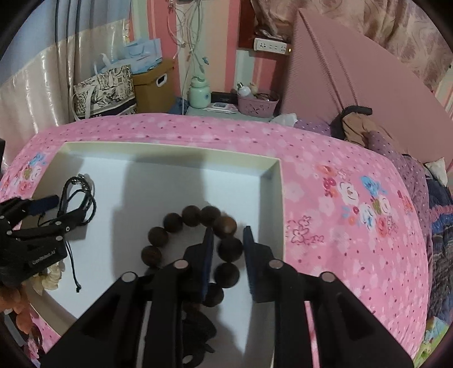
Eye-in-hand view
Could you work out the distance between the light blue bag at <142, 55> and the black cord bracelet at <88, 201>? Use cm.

77.9 centimetres

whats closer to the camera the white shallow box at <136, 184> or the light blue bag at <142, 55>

The white shallow box

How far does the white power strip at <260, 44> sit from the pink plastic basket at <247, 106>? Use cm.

31.1 centimetres

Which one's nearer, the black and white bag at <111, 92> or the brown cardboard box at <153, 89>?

The black and white bag

